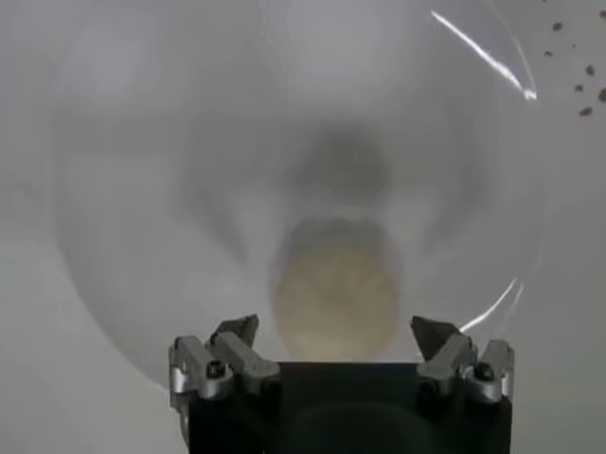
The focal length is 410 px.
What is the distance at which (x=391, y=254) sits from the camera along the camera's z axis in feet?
0.920

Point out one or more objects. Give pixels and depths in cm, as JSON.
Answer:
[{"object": "plate", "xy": [138, 185], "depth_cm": 26.7}, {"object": "bun", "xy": [335, 290], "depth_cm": 27.9}]

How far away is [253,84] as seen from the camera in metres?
0.269

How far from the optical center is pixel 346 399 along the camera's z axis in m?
0.142

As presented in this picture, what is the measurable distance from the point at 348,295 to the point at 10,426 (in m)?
0.240

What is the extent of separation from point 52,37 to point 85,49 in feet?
0.136

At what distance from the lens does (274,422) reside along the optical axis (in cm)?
13.1

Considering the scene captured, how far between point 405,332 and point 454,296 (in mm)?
44

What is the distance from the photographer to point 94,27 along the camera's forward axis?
0.805 feet

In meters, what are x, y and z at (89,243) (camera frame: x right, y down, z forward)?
(-0.137, 0.011, 0.263)

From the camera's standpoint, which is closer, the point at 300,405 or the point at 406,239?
the point at 300,405

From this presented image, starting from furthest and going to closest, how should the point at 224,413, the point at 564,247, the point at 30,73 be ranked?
the point at 564,247 > the point at 30,73 > the point at 224,413

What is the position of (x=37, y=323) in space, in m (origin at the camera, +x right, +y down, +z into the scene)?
(-0.175, 0.064, 0.271)

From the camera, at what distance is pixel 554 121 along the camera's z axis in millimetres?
287

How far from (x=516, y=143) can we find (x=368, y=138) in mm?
102

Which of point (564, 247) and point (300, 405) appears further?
point (564, 247)

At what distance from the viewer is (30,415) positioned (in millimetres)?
271

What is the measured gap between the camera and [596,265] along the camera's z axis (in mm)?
294
